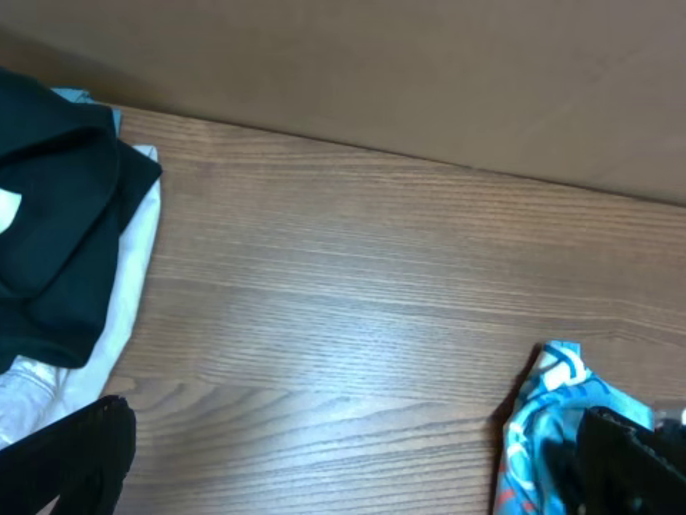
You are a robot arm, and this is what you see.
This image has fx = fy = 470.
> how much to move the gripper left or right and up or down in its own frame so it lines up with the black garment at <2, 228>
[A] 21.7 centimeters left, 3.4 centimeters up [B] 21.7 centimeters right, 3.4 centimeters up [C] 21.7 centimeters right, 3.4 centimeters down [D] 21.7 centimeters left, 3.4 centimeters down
[D] 21.7 centimeters left, 3.4 centimeters down
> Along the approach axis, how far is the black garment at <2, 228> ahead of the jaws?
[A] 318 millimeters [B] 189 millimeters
[B] 189 millimeters
